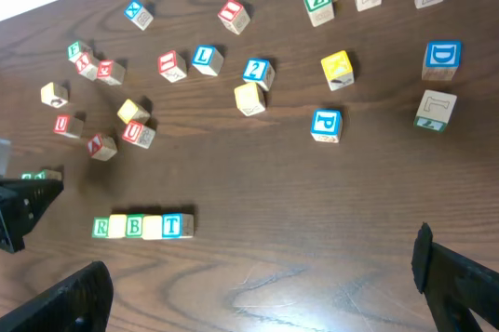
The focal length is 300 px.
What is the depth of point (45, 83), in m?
0.597
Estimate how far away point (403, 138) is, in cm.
33.9
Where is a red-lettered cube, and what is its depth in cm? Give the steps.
Position in the image: (139, 134)
Edge pixels: (126, 129), (151, 140)
Apparent span = sqrt((151 - 126)^2 + (140 - 129)^2) = 27 px
Physical span: about 3.9 cm
Depth = focal length * physical span / apparent span = 300 * 3.9 / 27 = 43.3 cm
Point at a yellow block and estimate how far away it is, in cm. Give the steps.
Position in the image: (337, 68)
Edge pixels: (324, 70), (348, 60)
Apparent span = sqrt((348 - 324)^2 + (70 - 60)^2) = 26 px
Physical span: about 2.9 cm
Depth = focal length * physical span / apparent span = 300 * 2.9 / 26 = 33.5 cm
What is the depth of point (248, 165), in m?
0.400
